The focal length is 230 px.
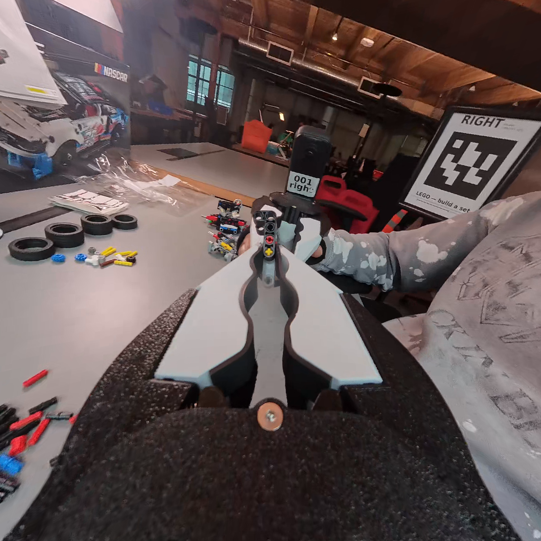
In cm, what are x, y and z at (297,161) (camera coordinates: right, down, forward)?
(3.3, -13.4, 27.8)

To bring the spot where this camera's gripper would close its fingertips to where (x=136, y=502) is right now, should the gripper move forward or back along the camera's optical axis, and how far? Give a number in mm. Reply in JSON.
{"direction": "back", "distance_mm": 113}

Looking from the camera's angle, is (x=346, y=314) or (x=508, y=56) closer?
(x=346, y=314)

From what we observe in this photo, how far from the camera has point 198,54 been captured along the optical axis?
4.46 meters

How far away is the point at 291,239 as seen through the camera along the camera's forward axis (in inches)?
11.31

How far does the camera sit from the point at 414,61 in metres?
4.76

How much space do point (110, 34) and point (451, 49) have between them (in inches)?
173.18

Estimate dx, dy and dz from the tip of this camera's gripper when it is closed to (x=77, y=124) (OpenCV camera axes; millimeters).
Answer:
(-415, -301, 336)

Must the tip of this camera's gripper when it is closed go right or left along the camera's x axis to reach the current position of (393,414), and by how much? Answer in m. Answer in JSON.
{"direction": "right", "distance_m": 0.030}

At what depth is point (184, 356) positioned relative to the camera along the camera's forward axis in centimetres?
6.9

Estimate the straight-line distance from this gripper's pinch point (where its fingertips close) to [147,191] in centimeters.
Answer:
52.1

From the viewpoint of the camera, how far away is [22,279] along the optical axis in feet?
0.89

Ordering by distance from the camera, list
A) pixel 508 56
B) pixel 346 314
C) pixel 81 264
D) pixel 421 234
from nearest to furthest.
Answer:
pixel 346 314
pixel 81 264
pixel 421 234
pixel 508 56

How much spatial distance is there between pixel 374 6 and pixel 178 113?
2918 millimetres

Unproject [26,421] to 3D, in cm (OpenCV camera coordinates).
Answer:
(-17.7, 10.9, 16.4)

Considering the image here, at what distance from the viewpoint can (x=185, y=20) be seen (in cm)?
377.7

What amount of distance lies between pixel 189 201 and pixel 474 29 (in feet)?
14.89

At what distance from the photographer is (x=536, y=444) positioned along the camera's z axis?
0.19 m

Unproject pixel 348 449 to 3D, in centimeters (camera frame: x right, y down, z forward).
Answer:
(1.6, 3.7, 4.7)

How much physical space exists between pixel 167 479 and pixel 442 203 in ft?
2.91

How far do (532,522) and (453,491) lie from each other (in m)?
0.27

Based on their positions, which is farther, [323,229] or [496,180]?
[496,180]

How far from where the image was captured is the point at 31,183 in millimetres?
449

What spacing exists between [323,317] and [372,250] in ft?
1.27

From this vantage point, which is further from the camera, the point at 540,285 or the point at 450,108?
the point at 450,108

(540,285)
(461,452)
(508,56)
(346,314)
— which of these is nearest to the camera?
(461,452)

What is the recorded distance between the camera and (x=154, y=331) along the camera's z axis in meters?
0.08
